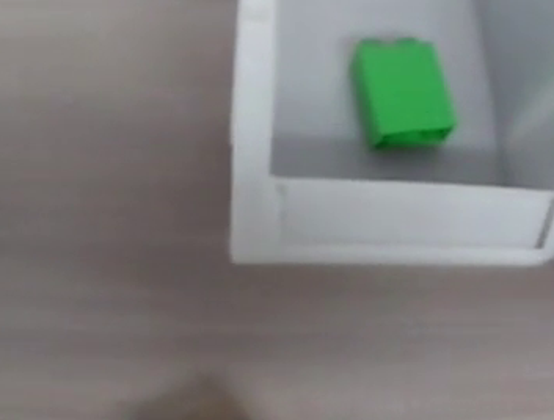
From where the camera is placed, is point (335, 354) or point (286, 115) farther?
point (286, 115)

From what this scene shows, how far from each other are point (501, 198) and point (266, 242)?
0.076m

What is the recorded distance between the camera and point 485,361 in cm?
23.0

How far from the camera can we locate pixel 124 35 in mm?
256

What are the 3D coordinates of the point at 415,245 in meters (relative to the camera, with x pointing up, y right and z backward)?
(-0.011, 0.044, -0.205)

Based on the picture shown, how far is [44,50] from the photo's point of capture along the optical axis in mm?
250

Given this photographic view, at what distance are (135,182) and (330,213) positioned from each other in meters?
0.078

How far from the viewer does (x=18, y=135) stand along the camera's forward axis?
23.7 centimetres

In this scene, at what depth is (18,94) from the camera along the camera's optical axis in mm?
243

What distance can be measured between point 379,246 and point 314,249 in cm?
2.0

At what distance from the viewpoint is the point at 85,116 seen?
0.797 ft

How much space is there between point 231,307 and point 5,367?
84 mm

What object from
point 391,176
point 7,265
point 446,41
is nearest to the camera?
point 7,265

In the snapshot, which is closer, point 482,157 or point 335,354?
point 335,354

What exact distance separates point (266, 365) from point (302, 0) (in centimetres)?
14.9

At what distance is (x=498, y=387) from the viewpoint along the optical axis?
0.227m

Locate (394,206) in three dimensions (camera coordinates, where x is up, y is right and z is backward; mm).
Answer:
(1, 36, -200)

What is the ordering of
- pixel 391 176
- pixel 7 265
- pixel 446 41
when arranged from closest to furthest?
pixel 7 265, pixel 391 176, pixel 446 41

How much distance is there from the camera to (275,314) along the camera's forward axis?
0.746 feet

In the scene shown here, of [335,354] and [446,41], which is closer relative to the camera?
[335,354]

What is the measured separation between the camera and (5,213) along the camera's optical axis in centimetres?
22.7

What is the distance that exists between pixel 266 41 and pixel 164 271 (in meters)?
0.094

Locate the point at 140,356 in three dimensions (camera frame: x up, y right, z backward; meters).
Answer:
(-0.049, -0.047, -0.217)
